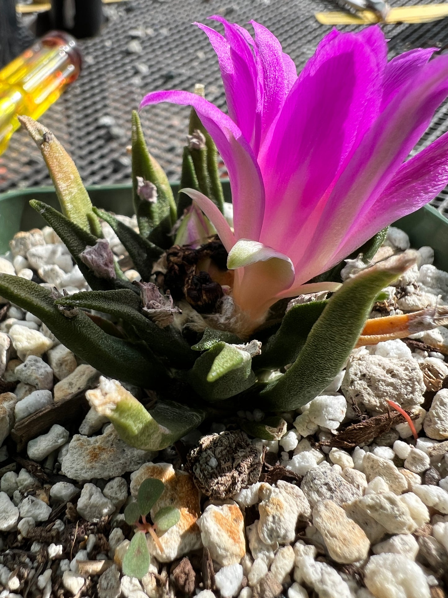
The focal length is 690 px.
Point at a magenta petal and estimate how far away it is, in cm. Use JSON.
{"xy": [316, 135], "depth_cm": 6.8}
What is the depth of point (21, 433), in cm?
8.5
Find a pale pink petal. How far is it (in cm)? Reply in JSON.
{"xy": [230, 157], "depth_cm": 7.2}
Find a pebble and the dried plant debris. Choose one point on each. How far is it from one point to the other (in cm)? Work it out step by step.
Pebble: pixel (178, 499), depth ≈ 7.8 cm
Dried plant debris: pixel (366, 430), depth ≈ 8.4 cm
Offset in the image plane ≈ 2.4 cm
Depth offset = 8.4 - 7.8 = 0.6 cm
Straight-line distance = √(offset in the image plane² + depth offset²) = √(2.4² + 0.6²) = 2.5 cm
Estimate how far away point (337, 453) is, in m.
0.083
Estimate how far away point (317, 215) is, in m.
0.073
